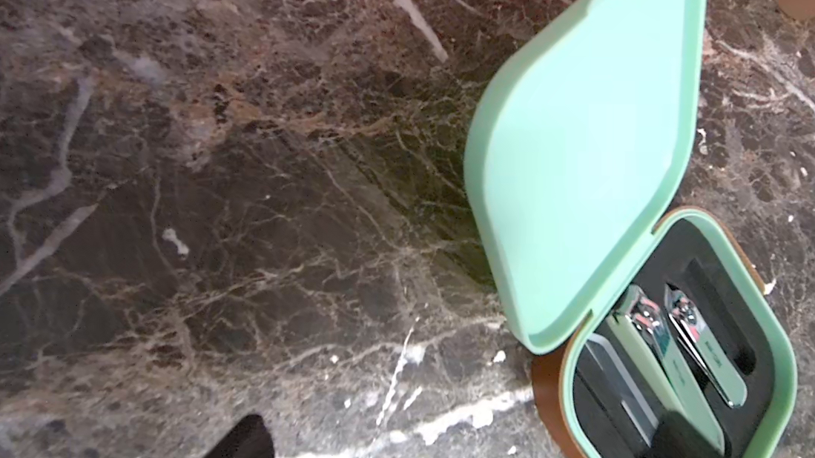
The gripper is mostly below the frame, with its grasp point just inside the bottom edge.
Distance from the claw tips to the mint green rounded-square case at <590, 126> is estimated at 0.088 m.
